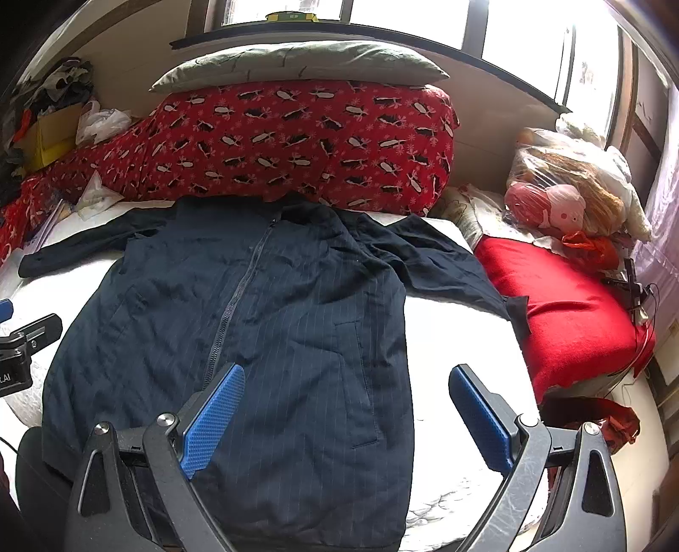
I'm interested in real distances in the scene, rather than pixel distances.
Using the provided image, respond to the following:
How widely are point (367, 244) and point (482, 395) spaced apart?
1.010 feet

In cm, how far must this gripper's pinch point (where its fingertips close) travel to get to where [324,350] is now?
11.4

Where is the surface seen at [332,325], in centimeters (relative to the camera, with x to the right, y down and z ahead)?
(-1.0, 3.8, 26.0)

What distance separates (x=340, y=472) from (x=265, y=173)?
54.8 centimetres

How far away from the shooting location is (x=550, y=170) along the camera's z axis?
1.636 ft

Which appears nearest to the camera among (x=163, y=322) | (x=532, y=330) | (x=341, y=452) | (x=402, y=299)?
(x=341, y=452)

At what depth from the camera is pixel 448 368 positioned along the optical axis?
0.905ft

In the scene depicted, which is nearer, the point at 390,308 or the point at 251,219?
the point at 390,308

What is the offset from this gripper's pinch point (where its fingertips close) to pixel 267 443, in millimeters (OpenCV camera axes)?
(-61, 87, 46)

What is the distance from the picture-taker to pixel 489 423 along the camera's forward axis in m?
0.067

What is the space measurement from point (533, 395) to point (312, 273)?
33.1 centimetres

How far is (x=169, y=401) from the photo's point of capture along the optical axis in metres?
0.170

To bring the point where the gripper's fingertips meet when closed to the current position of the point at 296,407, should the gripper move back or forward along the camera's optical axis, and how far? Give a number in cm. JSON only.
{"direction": "forward", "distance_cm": 6.9}

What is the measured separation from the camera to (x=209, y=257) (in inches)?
12.30

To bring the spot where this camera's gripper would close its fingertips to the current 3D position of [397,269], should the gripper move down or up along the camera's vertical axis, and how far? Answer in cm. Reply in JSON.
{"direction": "up", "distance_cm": 6.0}

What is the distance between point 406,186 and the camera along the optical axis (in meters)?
0.545

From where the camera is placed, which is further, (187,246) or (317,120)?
(317,120)

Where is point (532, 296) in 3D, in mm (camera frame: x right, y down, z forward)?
(369, 18, 413)

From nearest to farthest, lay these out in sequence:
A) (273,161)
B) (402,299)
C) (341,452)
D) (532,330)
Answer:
(341,452), (402,299), (532,330), (273,161)

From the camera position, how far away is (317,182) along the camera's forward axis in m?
0.536

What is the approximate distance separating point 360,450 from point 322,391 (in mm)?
61

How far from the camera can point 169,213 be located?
1.319 ft

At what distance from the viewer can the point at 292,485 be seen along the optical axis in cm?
15.5

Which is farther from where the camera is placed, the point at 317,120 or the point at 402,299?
the point at 317,120

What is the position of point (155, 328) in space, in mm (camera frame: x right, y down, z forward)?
(-185, 41, 209)

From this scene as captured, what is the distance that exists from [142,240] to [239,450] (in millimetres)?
322

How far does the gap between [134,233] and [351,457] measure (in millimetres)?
438
